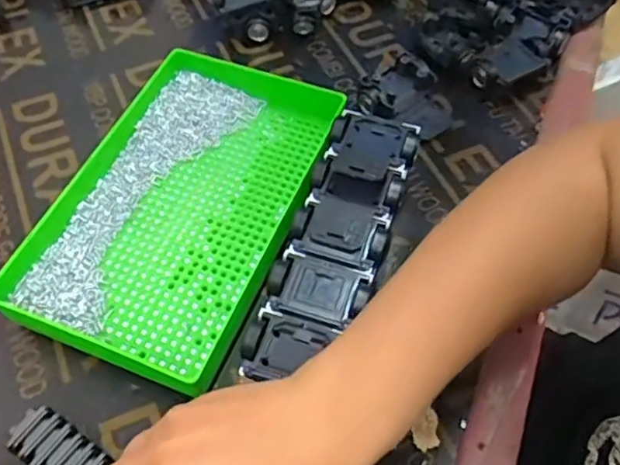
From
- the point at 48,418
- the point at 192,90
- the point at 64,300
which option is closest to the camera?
the point at 48,418

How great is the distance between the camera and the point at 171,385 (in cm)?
37.3

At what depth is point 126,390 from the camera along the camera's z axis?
37.7 centimetres

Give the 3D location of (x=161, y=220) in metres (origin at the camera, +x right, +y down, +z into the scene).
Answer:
(-0.104, -0.008, 0.433)

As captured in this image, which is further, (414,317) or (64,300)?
(64,300)

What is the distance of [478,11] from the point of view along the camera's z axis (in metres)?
0.548

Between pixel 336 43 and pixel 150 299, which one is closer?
pixel 150 299

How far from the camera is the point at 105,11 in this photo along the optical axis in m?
0.580

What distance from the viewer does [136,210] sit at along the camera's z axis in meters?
0.435

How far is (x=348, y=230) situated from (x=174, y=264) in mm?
120

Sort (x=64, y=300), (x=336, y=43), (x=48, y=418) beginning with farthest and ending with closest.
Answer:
1. (x=336, y=43)
2. (x=64, y=300)
3. (x=48, y=418)

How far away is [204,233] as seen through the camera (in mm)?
428

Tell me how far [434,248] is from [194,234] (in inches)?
7.46

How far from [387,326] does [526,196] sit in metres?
0.104

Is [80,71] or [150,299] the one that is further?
[80,71]

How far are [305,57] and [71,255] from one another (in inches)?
10.53

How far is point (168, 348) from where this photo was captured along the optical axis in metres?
0.381

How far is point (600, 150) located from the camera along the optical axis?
32.8 centimetres

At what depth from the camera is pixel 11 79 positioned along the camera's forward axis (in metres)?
0.530

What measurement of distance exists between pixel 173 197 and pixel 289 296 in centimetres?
13.4

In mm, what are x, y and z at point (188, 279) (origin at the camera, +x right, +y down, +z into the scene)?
(-81, 31, 407)

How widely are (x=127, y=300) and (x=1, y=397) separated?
0.095 m

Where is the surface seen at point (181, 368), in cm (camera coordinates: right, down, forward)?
(-7.9, 8.3, 37.4)
